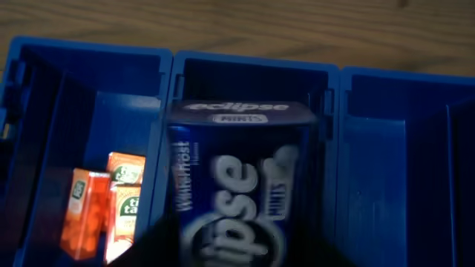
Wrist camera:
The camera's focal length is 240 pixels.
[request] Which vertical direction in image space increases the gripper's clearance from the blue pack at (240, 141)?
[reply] Down
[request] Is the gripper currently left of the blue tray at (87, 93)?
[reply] Nope
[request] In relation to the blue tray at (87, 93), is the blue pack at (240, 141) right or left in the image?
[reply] Right
